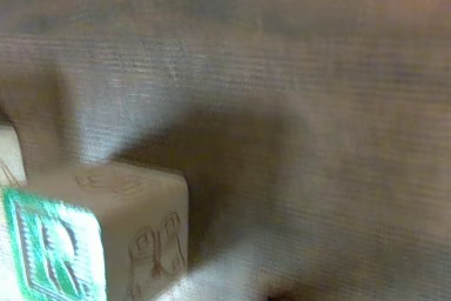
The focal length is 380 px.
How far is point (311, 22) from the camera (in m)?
0.071
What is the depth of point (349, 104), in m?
0.072
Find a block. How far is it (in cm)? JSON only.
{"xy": [99, 216], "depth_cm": 7.4}
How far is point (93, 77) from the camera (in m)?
0.100
